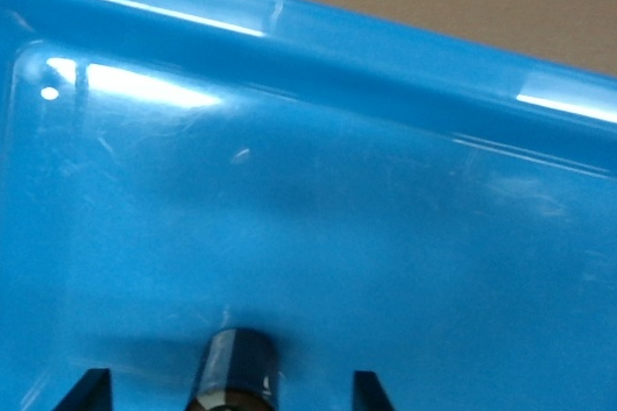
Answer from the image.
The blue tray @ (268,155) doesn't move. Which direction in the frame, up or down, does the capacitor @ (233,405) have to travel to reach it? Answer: up
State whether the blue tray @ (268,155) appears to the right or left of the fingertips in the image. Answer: right
